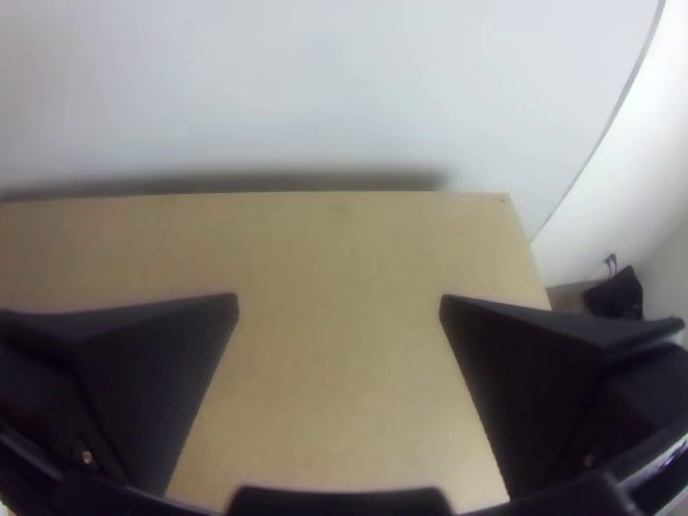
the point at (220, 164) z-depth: 61.6 centimeters
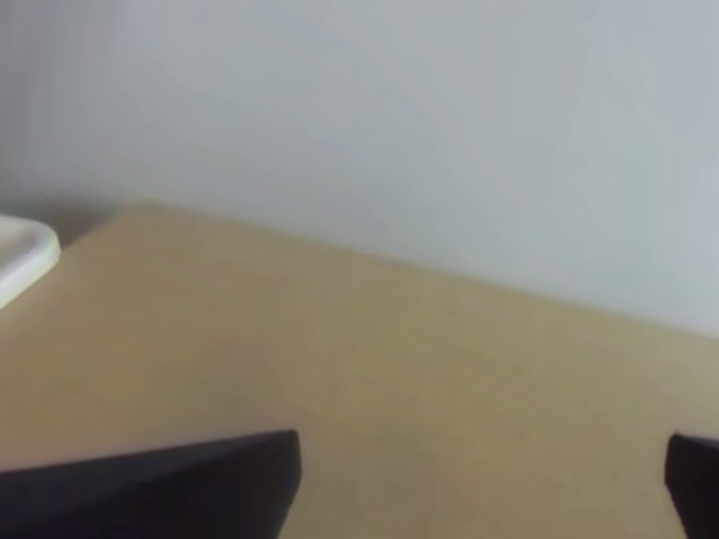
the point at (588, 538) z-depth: 25.3 centimeters
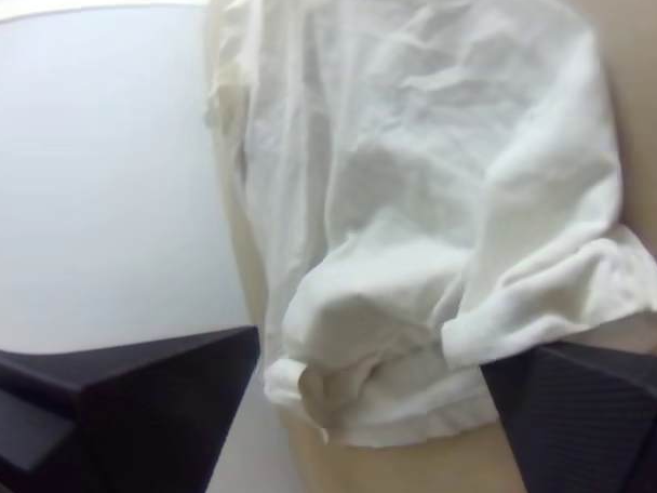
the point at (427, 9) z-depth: 16.7 centimeters
